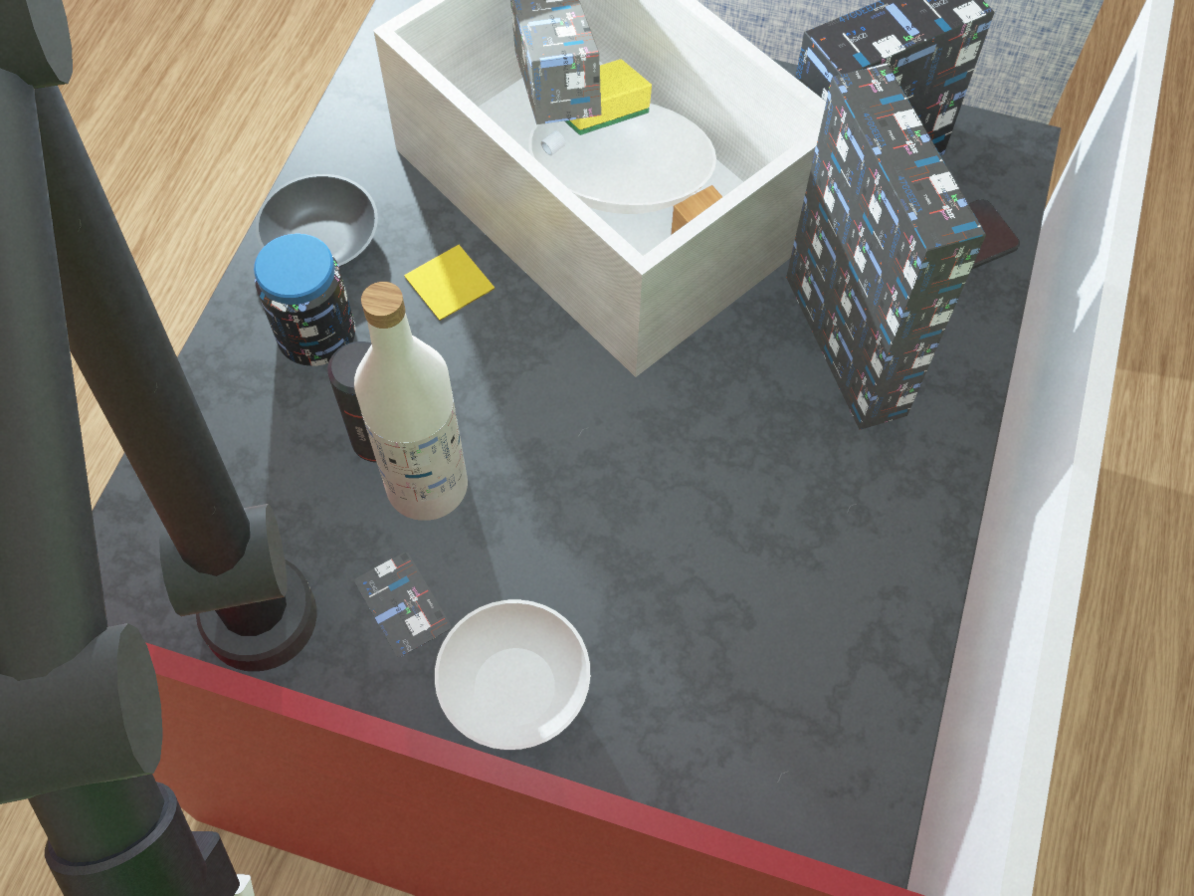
> Is the jar near (303, 299) more than 200cm from where the picture was taken?
a: No
b: Yes
a: No
> In three-dimensional space, how far apart are the cap near (553, 142) and the jar near (303, 299)?
a: 32.2cm
b: 8.7cm
c: 16.7cm
a: 32.2cm
> Please tell me the depth of the cap near (553, 142) as seen from the camera.
a: 62.3cm
b: 134.1cm
c: 288.5cm
d: 620.5cm
b: 134.1cm
> How far off is the surface at (22, 294) from whoever took this picture?
a: 29.6cm
b: 61.9cm
b: 61.9cm
> Depth to the box near (880, 245), please.
a: 108.5cm
b: 580.1cm
c: 331.8cm
d: 189.7cm
a: 108.5cm
> Work out how far the surface at (571, 42) is from the camera's viewpoint.
a: 87.4cm
b: 183.9cm
c: 126.8cm
c: 126.8cm
> What's the z-distance of the surface at (634, 822) from the camera?
a: 135.8cm
b: 67.2cm
c: 95.5cm
d: 192.9cm
c: 95.5cm
> I need to know which is nearer the camera, the surface at (322, 472) or the surface at (60, 600).
a: the surface at (60, 600)
b: the surface at (322, 472)
a: the surface at (60, 600)
